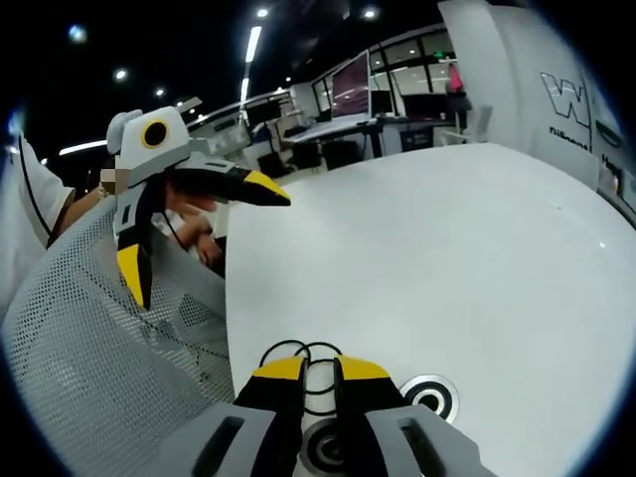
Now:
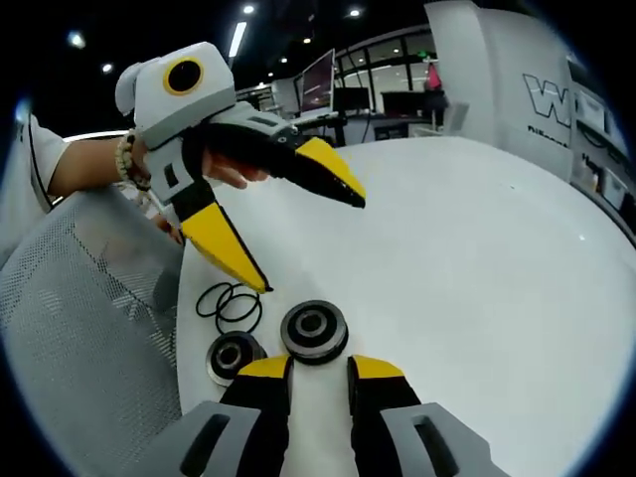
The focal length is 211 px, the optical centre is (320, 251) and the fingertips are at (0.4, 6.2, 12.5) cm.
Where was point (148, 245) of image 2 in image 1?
[167, 268]
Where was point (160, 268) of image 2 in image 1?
[180, 289]
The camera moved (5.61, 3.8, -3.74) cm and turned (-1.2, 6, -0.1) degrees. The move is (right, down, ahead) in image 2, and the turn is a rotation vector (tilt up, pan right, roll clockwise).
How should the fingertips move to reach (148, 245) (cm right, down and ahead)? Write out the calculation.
Match in image 1: (167, 268)
Lens distortion: too large to triangulate
Depth by eye ≈ 21.9 cm
Right of the camera ≈ -23.7 cm
Down from the camera ≈ -0.8 cm
Offset = (right, down, depth) - fingertips = (-23.7, -0.8, 21.9) - (0.4, 6.2, 12.5) = (-24.1, -7.0, 9.4) cm
If I closed now, would that point be between the fingertips? no
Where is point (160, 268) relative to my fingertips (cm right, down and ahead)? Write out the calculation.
Match in image 1: (180, 289)
Lens distortion: too large to triangulate
Depth by eye ≈ 22.3 cm
Right of the camera ≈ -21.5 cm
Down from the camera ≈ 2.3 cm
Offset = (right, down, depth) - fingertips = (-21.5, 2.3, 22.3) - (0.4, 6.2, 12.5) = (-21.9, -3.9, 9.8) cm
If I closed now, would that point be between the fingertips? no
